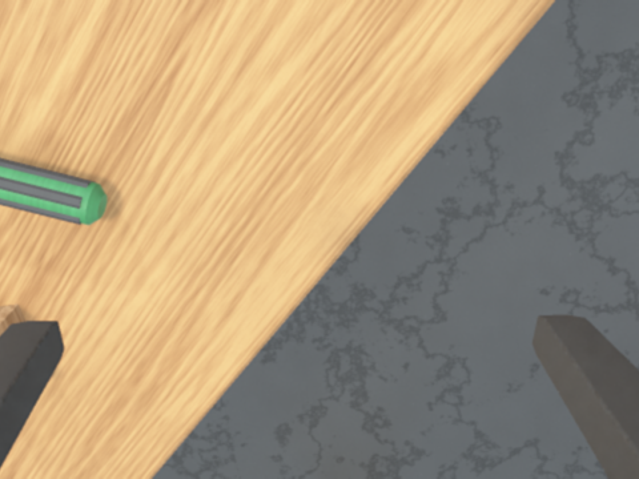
(1) Camera-to-spot at pixel (531, 240) range? (in m) A rough figure will do.
Solution: 1.2 m.
(2) Camera-to-spot at pixel (549, 387) range? (in m) A rough figure will do.
Solution: 1.4 m.
(3) Camera-to-spot at pixel (431, 59) range? (in m) A rough figure will do.
Solution: 0.2 m.
(4) Camera-to-spot at pixel (397, 281) range? (in m) A rough figure will do.
Solution: 1.3 m.
(5) Camera-to-spot at pixel (537, 119) range? (in m) A rough figure will do.
Solution: 1.1 m.
(6) Camera-to-spot at pixel (483, 224) range? (in m) A rough figure will do.
Solution: 1.2 m.
